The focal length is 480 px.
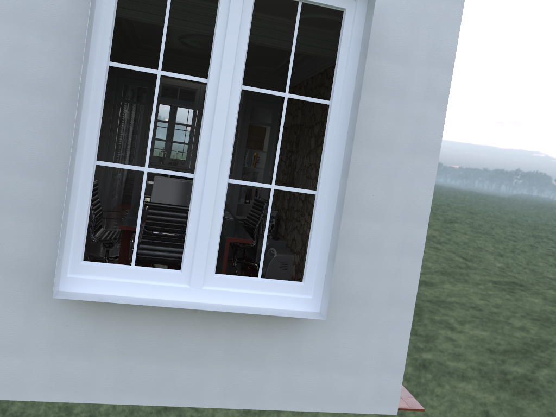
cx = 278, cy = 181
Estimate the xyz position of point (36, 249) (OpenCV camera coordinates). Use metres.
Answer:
(-1.37, 0.38, 2.71)

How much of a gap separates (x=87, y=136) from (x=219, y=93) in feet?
2.46

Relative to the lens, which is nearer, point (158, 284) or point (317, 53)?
point (158, 284)

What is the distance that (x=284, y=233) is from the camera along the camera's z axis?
23.0 ft

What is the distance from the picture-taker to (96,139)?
262cm

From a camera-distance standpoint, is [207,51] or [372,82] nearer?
[372,82]

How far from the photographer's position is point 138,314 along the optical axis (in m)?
2.85

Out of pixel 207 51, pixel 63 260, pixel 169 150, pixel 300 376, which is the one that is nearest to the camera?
pixel 63 260

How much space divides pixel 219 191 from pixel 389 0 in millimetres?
1601

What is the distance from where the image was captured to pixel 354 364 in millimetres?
3152

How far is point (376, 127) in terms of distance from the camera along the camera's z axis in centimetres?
306

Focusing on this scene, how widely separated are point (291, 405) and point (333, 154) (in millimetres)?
1631

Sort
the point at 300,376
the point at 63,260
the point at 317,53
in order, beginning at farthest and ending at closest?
1. the point at 317,53
2. the point at 300,376
3. the point at 63,260

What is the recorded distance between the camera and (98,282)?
8.74 ft

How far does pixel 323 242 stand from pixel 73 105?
164 cm

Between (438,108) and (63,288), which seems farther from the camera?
(438,108)

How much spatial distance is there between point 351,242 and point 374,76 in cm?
107

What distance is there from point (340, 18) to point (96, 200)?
335cm

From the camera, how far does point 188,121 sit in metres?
8.55

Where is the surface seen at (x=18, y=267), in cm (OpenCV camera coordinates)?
(-146, 48, 270)

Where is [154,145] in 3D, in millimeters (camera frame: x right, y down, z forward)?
(-2170, -629, 8445)

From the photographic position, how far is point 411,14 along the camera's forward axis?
10.0 ft

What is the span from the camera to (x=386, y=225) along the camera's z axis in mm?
3127
